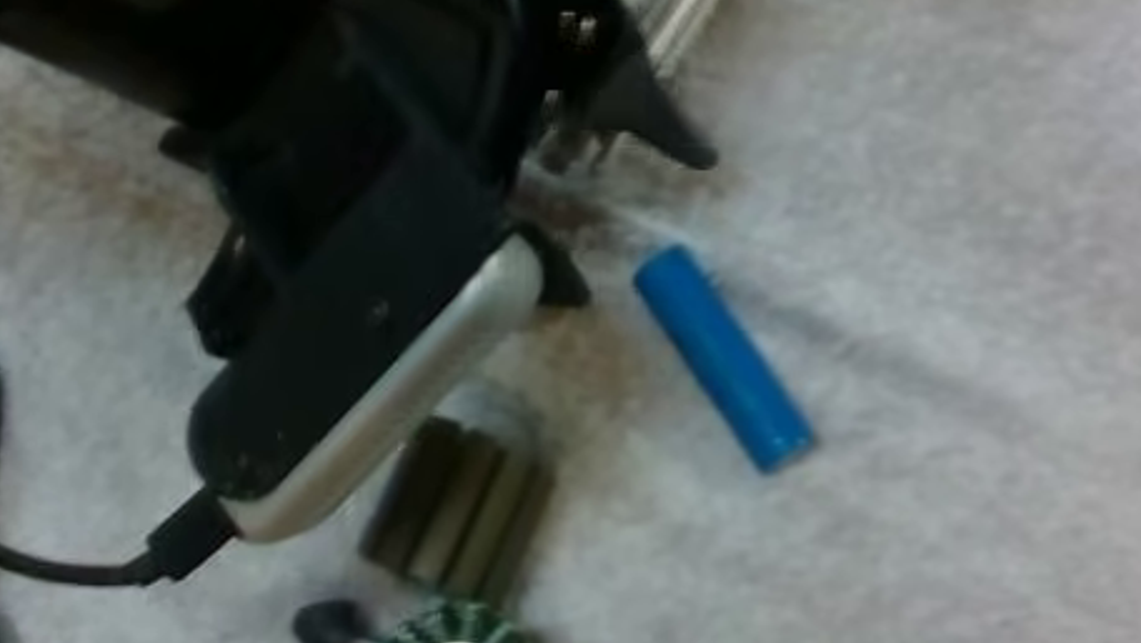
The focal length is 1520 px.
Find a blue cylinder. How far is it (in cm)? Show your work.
Position in the image: (686, 306)
Edges: (654, 258), (794, 460)
Size in pixels = √((794 - 654)² + (460 - 258)²) = 246 px
True size ≈ 6.6 cm
Depth = focal length · true size / size in pixels = 1520 · 6.6 / 246 = 40.8 cm
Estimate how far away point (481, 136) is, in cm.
31.7
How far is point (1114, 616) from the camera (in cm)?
38.6
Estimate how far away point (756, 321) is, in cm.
41.4
